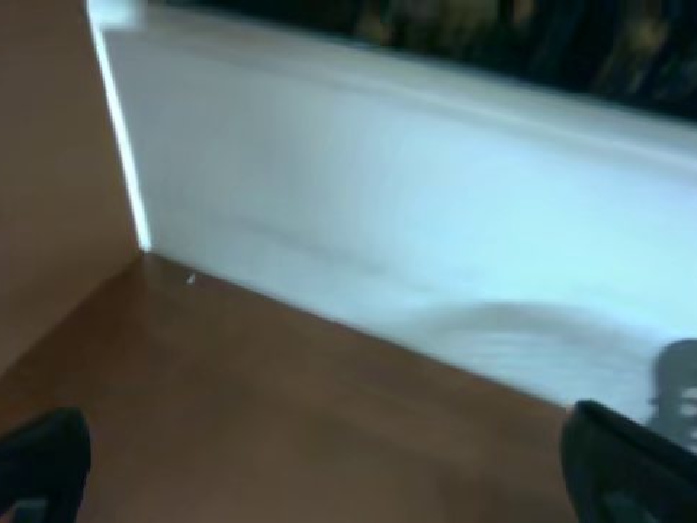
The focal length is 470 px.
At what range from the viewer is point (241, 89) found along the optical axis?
55.8cm

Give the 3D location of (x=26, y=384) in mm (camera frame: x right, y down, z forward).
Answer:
(-417, 159, 594)

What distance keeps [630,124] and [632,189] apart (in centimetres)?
6.2

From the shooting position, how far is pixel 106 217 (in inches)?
27.58

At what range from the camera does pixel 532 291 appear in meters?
0.58

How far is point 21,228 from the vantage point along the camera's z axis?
0.57m

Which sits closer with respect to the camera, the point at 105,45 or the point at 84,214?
the point at 105,45

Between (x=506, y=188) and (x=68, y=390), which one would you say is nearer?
(x=506, y=188)

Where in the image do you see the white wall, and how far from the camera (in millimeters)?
(452,218), 557 millimeters

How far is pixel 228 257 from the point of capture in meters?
0.75

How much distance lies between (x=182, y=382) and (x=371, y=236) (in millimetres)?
319

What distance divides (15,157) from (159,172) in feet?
0.64

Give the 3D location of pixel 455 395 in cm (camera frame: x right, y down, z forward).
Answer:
(14.8, 18.8, 66.2)

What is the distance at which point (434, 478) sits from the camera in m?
0.57

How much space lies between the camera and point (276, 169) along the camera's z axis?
24.04 inches

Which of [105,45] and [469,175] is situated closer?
[469,175]

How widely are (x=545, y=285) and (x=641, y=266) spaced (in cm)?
10.0

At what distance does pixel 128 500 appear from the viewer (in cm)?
50.7
